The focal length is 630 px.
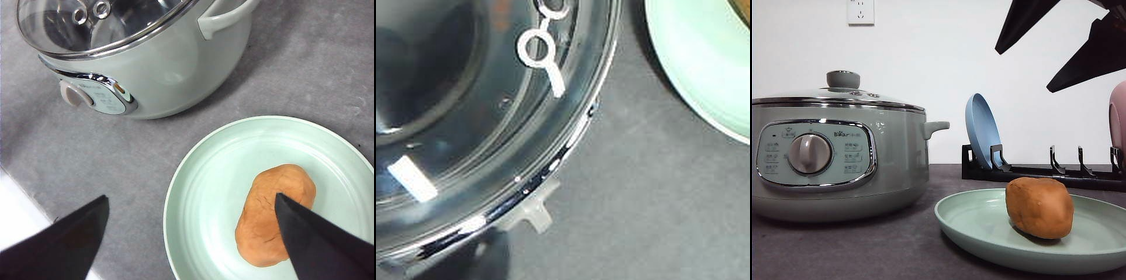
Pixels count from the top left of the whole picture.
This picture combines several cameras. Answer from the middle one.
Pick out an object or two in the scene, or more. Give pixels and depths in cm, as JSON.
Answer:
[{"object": "plate", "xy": [693, 55], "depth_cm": 43.4}]

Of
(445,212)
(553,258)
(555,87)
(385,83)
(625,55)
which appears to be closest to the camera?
(445,212)

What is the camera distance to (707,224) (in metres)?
0.419

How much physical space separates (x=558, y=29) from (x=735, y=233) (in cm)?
21.1

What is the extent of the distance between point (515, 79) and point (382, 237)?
5.15 inches

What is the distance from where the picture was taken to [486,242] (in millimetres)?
119

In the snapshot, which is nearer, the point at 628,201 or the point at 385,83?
the point at 385,83

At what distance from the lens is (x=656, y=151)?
42.1 centimetres

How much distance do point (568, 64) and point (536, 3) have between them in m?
0.037

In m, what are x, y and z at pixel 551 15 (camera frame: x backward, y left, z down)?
(-0.259, 0.005, -0.050)

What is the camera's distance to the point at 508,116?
35.0 centimetres

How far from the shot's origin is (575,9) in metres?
0.292

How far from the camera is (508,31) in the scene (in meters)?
0.364

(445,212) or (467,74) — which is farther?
(467,74)

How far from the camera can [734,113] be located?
43.1 centimetres

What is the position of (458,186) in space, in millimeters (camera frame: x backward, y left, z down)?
(-270, 41, 18)

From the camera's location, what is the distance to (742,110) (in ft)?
1.424
